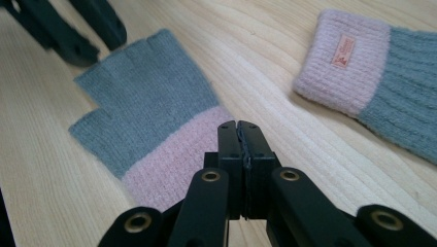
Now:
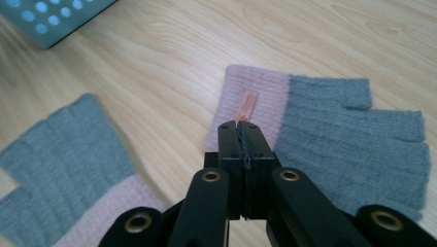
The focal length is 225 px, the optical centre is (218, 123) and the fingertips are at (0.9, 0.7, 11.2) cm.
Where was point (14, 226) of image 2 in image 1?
[97, 141]
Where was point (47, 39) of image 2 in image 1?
out of view
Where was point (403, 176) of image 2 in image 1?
out of view
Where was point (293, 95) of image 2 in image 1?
[393, 45]
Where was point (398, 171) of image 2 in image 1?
out of view
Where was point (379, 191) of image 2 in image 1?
out of view
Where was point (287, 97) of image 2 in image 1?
[388, 45]
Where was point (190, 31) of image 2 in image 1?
out of view
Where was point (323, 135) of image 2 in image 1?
[431, 85]
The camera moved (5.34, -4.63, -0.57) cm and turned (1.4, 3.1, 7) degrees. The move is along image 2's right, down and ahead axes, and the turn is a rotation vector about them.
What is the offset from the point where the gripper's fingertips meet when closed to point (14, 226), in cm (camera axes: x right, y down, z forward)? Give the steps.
In image 1: (97, 141)
Lens distortion: small
Without the rotation = (97, 141) rotated by (-1.4, -3.1, -7) degrees = (84, 163)
Disparity in x = 84 - 14 = 70 px
Pixels from centre = 84 - 218 = -134 px
Depth = (focal length * move right - pixels from centre * move ahead) / disparity = (225 * 5.34 - (-134) * (-0.57)) / 70 = (1201.5 - 76.38) / 70 = 1125.12 / 70 = 16.1 cm
Right of the camera = (x - centre x) * depth / focal length = (14 - 218) * 16.1 / 225 = -14.6 cm
Down from the camera = (y - centre y) * depth / focal length = (226 - 123) * 16.1 / 225 = 7.4 cm
From the fingertips = (right, down, depth) - fingertips = (-14.6, 7.4, 16.1) - (0.9, 0.7, 11.2) = (-15.5, 6.7, 4.9) cm
Between the fingers? no
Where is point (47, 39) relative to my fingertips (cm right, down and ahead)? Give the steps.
In image 1: out of view, so can't triangulate
Depth by eye: about 24.1 cm
Right of the camera: about -18.5 cm
Down from the camera: about -9.1 cm
From the fingertips = (right, down, depth) - fingertips = (-18.5, -9.1, 24.1) - (0.9, 0.7, 11.2) = (-19.4, -9.8, 12.9) cm
Between the fingers? no
